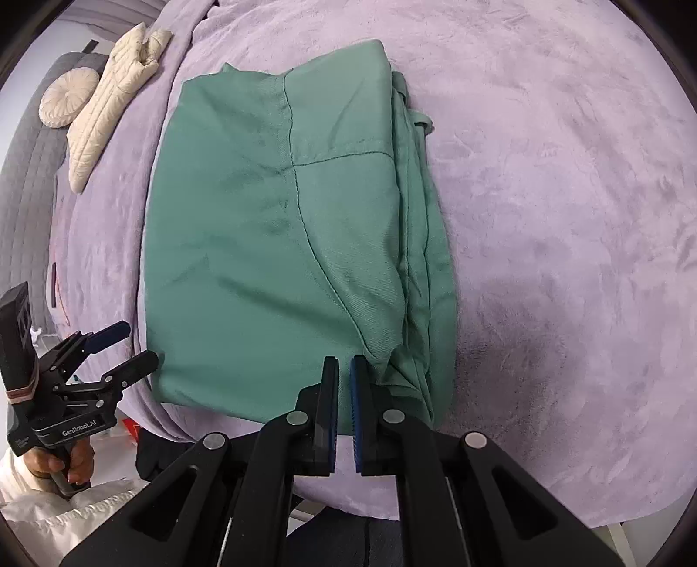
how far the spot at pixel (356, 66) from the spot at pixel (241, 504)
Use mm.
218 mm
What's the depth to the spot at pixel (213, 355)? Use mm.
169 mm
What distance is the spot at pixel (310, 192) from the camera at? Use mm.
134 mm
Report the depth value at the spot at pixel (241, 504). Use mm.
41 mm
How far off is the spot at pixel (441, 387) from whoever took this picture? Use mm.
134 mm
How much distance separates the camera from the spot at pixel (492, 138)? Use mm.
139 mm
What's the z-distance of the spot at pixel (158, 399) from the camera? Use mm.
182 mm
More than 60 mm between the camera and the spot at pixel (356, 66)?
yes
